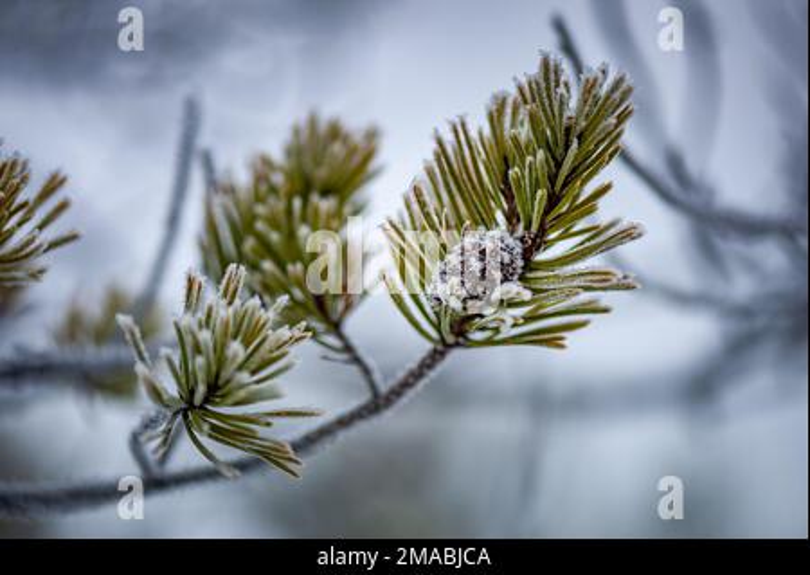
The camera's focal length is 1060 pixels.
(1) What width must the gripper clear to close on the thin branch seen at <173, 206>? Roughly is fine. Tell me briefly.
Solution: Around 6 mm, I'd say.
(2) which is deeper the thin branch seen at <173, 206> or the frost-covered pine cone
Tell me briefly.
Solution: The thin branch is further.
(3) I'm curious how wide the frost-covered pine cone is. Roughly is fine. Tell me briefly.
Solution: 26 mm or so.
